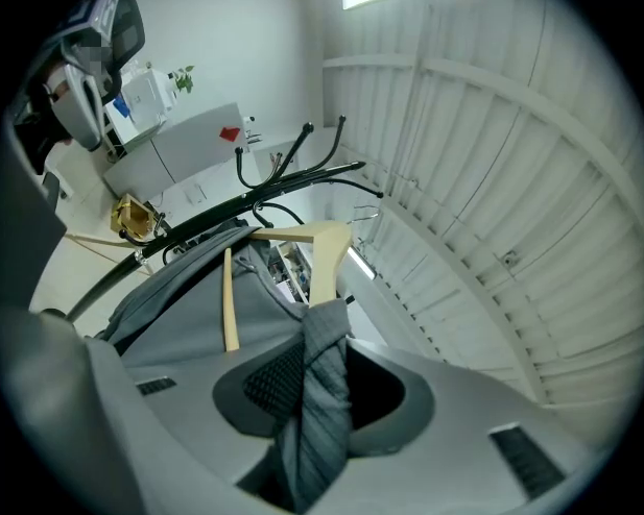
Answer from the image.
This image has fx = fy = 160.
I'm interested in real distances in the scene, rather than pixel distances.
[request] Measure the straight-line distance from the point at column 418, row 179 to the point at column 228, row 150.
[reply] around 1.95 m
[request] Which is nearer to us in this shot, the point at column 437, row 272 or the point at column 215, row 128?
[reply] the point at column 215, row 128
[request] Is the point at column 426, row 200 more in the foreground than the point at column 228, row 150?
[reply] no
[request] Along the viewing direction, how far away is the point at column 431, row 218?
[reply] around 1.47 m
[request] which one closer to camera, the point at column 418, row 179 or the point at column 453, row 313?
[reply] the point at column 418, row 179
[request] How far are the point at column 431, row 218 and the point at column 453, row 313 from each other?
[reply] around 1.27 m
[request] For the log: distance between the point at column 437, row 272 and the point at column 215, row 128?
[reply] around 2.81 m
